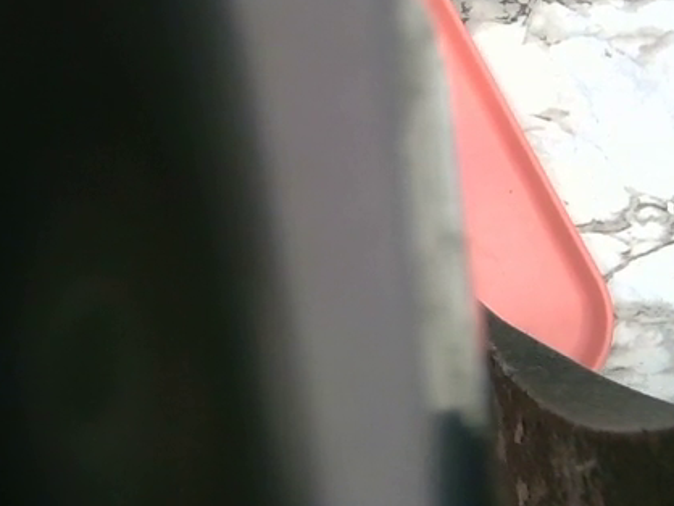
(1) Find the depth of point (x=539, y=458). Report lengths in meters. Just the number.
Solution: 0.079
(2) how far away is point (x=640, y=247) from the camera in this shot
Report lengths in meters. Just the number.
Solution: 0.254
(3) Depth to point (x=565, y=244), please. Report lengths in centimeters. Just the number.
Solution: 25.3
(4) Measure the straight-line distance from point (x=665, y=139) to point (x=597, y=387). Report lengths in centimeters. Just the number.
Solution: 20.9
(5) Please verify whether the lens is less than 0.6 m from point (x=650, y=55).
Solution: Yes.
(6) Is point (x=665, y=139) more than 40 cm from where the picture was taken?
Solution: No.
